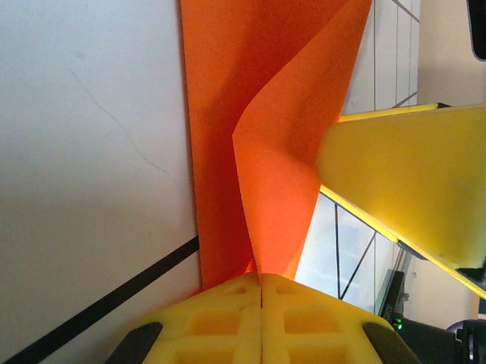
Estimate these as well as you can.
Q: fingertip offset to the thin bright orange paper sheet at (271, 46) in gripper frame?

The fingertips will meet the thin bright orange paper sheet at (271, 46) after a gripper-frame move of 3mm right, 64mm up and 36mm forward.

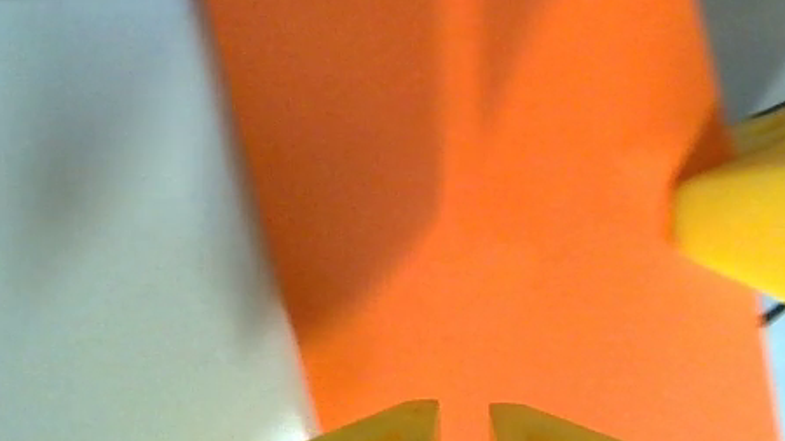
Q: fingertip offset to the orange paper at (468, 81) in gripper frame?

The fingertips will meet the orange paper at (468, 81) after a gripper-frame move of 1mm right, 35mm up and 48mm forward.

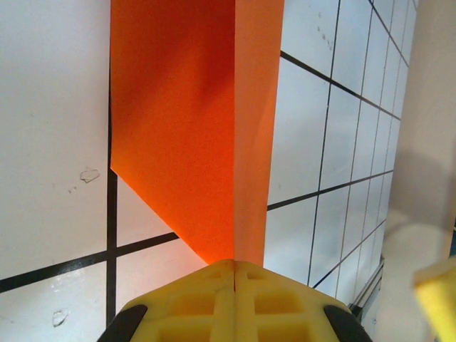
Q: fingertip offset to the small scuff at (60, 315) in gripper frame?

The fingertips will meet the small scuff at (60, 315) after a gripper-frame move of 57mm left, 12mm down and 7mm back.

